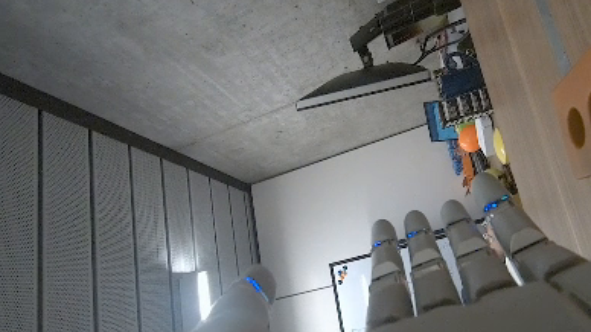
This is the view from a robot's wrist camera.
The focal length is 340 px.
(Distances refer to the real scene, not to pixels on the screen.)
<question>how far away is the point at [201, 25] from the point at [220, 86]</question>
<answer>~0.34 metres</answer>
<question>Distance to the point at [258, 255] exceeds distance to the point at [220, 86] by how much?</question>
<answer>~0.90 metres</answer>
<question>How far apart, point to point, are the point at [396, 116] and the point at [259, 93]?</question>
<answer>~0.94 metres</answer>
